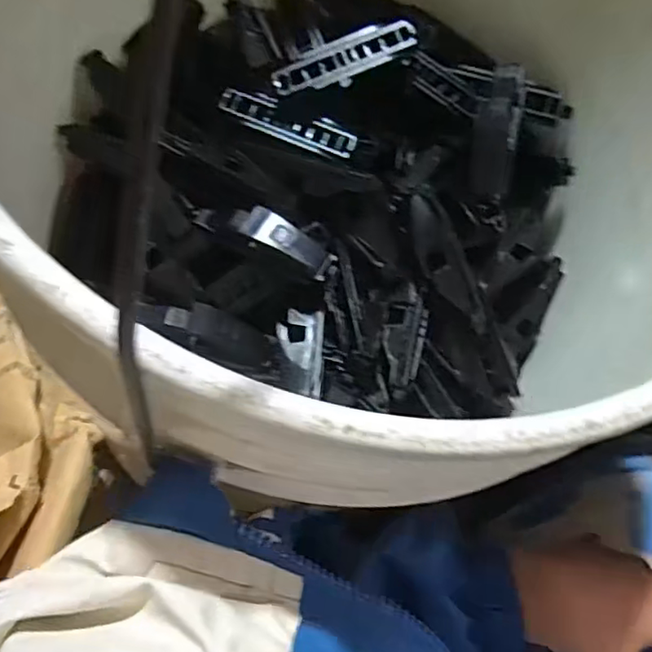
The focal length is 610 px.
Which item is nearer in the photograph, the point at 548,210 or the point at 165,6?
the point at 165,6

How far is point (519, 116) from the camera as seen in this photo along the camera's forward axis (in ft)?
1.058

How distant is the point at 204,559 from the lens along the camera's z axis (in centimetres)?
17.6

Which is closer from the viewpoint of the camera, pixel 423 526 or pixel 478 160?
pixel 423 526

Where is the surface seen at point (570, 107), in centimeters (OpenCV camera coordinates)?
(13.2, -11.8, 32.7)

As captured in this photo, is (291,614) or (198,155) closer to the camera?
(291,614)

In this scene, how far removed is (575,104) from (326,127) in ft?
0.440

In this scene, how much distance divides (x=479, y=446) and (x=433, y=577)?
13.3 cm

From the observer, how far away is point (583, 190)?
0.327m

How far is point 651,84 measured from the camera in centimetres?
28.0

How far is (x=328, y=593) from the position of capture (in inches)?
7.46

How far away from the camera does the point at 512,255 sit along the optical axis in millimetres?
345

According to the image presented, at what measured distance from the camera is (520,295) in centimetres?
34.7

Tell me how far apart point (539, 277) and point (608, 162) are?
7.1cm

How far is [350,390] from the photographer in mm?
300

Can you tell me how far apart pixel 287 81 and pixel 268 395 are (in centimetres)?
22.6

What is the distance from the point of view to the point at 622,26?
0.942 feet

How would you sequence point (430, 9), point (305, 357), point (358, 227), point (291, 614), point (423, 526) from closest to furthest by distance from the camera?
point (291, 614) < point (423, 526) < point (305, 357) < point (358, 227) < point (430, 9)

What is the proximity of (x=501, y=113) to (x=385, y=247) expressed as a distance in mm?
89

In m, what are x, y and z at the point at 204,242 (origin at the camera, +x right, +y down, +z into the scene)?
(-0.061, -0.042, 0.306)

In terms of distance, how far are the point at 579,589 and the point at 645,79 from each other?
240mm

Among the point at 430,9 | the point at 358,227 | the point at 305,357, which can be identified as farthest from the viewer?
the point at 430,9

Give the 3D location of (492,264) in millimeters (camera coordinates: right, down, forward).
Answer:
(94, -35, 341)
